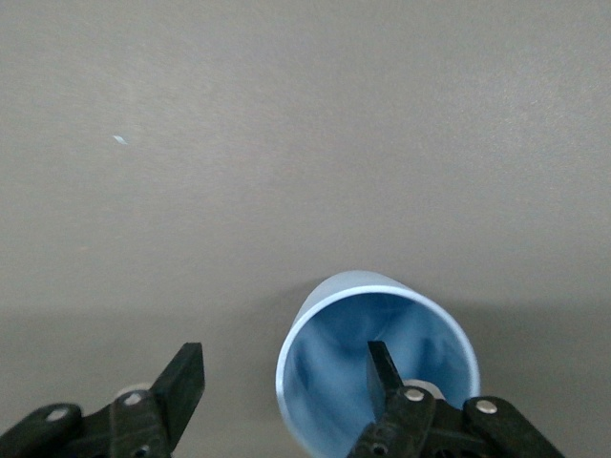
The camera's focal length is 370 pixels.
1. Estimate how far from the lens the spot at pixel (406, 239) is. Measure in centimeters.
24.4 cm, roughly.
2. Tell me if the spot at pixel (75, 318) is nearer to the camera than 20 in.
yes
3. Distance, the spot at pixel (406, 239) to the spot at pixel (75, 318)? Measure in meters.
Around 0.231 m.
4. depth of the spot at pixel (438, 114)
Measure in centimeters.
It's about 23.9 cm away.
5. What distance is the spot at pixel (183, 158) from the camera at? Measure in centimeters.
It's 24.5 cm away.
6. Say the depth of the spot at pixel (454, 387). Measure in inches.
About 6.5 in.
